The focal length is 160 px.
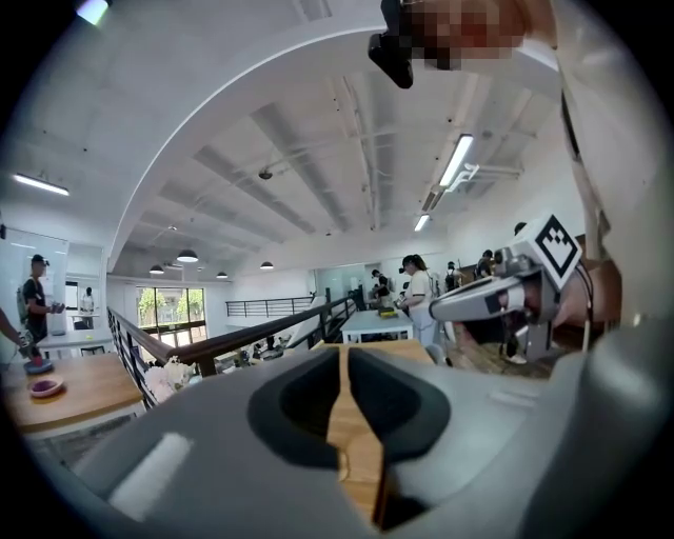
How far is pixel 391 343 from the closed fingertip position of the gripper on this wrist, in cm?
117.5

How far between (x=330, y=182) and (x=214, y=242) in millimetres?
4895

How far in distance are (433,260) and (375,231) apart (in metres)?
2.558

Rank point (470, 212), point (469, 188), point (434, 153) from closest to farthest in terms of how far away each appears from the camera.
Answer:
point (434, 153)
point (469, 188)
point (470, 212)

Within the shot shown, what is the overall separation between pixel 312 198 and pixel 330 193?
572 mm

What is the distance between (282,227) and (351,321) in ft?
16.101

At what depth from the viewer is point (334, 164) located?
2.937 metres

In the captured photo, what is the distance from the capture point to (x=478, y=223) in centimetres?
353.6

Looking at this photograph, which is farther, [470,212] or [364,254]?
[364,254]

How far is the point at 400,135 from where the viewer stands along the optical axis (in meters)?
2.107

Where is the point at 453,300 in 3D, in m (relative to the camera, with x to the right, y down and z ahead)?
(0.118, 0.033, 0.147)

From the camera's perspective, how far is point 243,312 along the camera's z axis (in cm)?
644.0

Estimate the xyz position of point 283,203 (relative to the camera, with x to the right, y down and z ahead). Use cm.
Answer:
(-170.5, -194.3, 432.6)

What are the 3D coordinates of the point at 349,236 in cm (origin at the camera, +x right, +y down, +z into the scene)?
(29.4, -134.5, 631.6)

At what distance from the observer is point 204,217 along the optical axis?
3742mm

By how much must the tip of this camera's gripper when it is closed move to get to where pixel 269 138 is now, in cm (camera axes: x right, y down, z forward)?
(-112.2, -206.8, 178.9)

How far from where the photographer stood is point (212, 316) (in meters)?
6.199

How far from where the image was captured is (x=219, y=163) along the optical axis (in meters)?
2.360

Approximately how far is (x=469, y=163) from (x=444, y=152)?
0.638 meters

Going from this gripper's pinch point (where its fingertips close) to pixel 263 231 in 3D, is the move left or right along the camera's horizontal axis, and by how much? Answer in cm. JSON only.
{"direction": "left", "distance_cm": 298.5}

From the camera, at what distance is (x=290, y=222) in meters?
5.056

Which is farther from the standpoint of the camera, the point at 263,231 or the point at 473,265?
the point at 263,231

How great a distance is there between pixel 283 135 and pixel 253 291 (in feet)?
20.910

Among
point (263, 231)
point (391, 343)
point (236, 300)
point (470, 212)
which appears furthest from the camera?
point (236, 300)

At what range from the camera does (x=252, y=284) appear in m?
6.677

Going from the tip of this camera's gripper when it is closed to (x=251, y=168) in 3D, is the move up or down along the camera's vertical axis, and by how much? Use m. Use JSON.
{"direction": "up", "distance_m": 2.179}

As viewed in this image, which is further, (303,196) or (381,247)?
(381,247)
